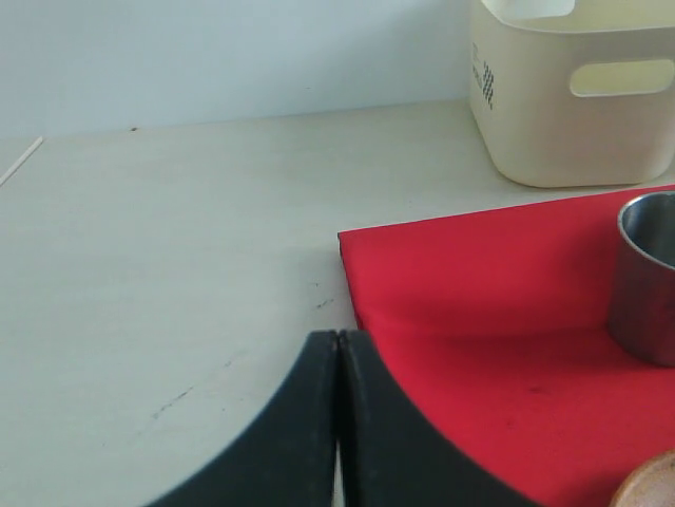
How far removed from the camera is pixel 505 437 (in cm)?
27.7

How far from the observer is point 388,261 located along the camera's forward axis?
380mm

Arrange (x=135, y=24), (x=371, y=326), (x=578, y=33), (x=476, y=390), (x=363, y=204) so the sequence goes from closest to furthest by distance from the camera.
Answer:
(x=476, y=390), (x=371, y=326), (x=578, y=33), (x=363, y=204), (x=135, y=24)

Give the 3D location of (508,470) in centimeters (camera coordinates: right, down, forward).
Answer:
(8.7, 12.0, 26.3)

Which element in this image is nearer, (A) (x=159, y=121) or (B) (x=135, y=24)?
(B) (x=135, y=24)

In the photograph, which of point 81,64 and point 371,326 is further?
point 81,64

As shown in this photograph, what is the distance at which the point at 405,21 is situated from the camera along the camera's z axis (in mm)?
610

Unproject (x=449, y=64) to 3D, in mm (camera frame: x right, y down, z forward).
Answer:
(141, -203, 642)

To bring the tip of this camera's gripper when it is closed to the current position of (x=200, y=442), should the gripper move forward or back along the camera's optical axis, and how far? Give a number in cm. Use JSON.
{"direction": "forward", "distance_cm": 18.1}

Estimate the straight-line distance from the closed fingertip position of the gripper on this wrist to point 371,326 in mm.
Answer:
226

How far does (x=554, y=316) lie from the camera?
13.40 inches

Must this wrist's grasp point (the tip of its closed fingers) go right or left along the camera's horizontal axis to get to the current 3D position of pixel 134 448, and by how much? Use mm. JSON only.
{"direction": "left", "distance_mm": 117}

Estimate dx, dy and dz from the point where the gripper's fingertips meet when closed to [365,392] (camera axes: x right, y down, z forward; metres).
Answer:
(0.003, -0.005, -0.032)

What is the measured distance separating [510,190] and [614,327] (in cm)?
19.0

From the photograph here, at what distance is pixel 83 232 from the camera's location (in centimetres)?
49.2

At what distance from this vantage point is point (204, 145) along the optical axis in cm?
62.5

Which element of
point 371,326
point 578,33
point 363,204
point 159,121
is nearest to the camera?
point 371,326

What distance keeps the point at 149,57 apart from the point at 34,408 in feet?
1.422

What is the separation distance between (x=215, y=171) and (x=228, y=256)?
157mm

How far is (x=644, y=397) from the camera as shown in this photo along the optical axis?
0.946 feet

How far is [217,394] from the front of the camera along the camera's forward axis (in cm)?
32.6

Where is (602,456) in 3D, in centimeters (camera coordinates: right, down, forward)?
(13.4, 11.3, 26.2)

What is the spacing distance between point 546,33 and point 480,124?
0.581 feet

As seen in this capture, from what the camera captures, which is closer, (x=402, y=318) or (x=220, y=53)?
(x=402, y=318)

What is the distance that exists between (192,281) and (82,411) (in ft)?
0.409

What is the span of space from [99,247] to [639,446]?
1.409 feet

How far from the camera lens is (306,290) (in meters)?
0.397
